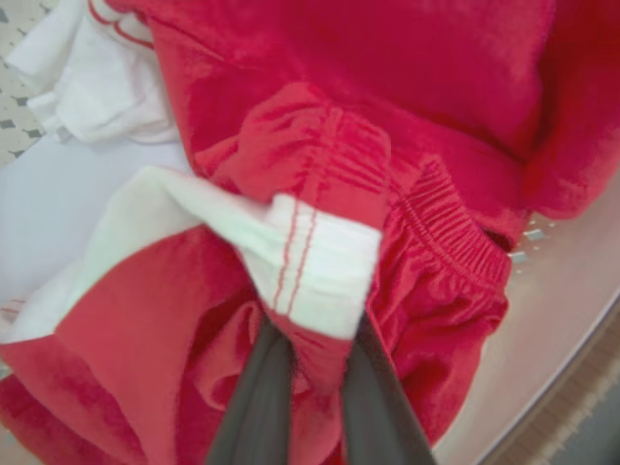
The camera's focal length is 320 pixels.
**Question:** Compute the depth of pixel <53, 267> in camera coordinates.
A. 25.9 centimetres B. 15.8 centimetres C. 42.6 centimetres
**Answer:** B

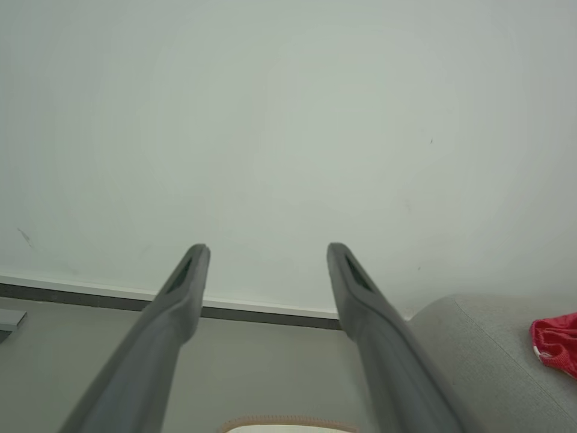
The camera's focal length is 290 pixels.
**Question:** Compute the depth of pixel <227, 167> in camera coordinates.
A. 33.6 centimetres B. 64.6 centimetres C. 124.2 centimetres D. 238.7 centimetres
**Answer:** B

